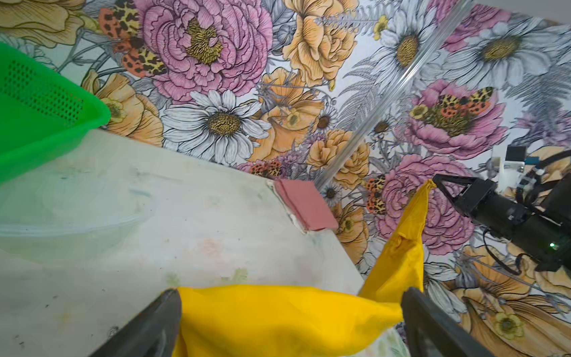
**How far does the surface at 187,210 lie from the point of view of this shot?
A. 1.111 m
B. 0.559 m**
B

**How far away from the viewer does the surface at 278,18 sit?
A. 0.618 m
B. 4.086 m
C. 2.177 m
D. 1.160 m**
A

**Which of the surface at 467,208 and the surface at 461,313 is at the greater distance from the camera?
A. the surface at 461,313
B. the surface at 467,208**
A

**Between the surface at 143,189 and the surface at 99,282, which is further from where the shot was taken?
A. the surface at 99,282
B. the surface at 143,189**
B

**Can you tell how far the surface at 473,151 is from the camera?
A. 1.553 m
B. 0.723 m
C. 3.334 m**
B

